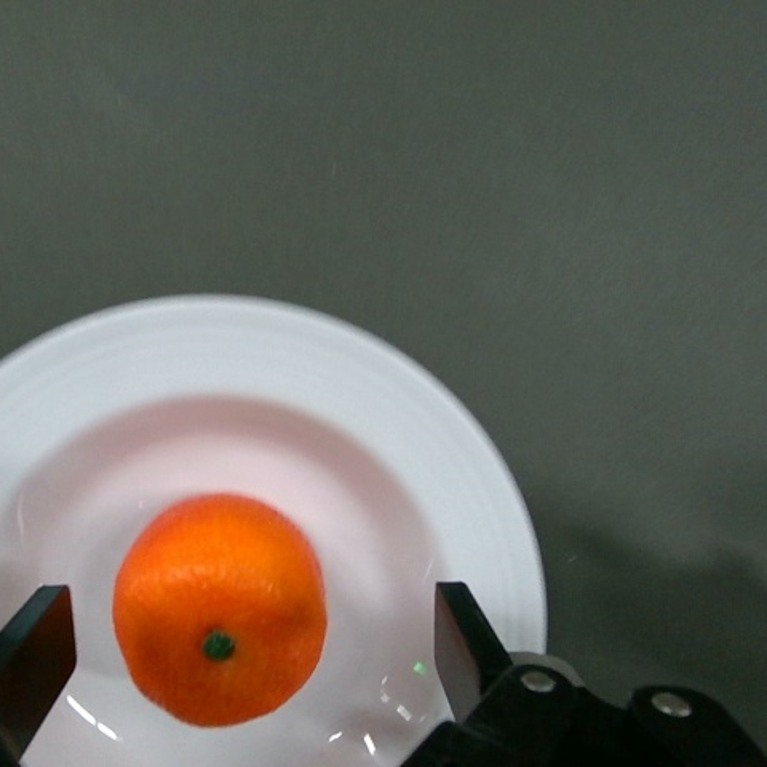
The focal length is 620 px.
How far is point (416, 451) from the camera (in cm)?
20.5
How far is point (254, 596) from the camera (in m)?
0.18
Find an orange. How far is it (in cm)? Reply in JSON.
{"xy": [218, 611], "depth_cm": 17.2}
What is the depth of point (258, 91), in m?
0.22
